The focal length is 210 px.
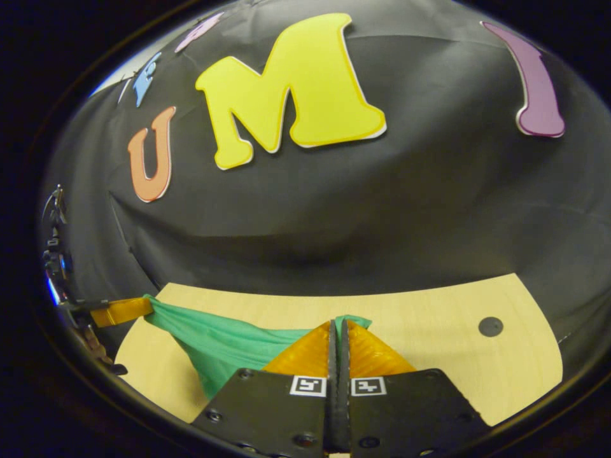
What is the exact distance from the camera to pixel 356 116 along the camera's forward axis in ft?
0.90

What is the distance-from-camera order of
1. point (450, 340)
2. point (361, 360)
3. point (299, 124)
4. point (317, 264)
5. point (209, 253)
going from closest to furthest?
point (361, 360), point (450, 340), point (299, 124), point (317, 264), point (209, 253)

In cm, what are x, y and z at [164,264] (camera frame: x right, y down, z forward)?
(-57.4, 13.8, 68.6)

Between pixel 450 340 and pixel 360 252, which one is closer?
pixel 450 340

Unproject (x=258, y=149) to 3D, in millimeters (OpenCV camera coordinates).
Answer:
(-90, -167, 358)

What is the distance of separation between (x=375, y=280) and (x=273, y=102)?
45.1 cm

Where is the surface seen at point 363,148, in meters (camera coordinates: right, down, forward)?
(0.085, -0.146, 0.299)

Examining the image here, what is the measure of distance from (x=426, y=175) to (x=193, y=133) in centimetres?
49.2

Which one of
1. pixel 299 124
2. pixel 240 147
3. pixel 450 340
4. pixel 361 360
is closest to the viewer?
pixel 361 360

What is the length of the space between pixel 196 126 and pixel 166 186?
218 mm

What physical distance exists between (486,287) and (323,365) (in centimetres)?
40.5

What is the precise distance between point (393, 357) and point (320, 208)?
32.4 centimetres

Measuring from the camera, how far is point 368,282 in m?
0.43

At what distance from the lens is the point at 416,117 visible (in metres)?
0.24

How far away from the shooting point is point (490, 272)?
1.034 feet

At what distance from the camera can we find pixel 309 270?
18.24 inches

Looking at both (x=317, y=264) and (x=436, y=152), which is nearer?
(x=436, y=152)

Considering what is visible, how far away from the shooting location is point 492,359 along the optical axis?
14.2 cm

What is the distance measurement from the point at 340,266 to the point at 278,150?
0.29 meters

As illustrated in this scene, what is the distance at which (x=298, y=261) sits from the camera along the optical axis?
0.46 m

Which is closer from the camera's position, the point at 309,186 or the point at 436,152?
the point at 436,152

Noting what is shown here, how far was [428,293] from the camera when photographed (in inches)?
13.07

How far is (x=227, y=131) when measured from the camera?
360 millimetres
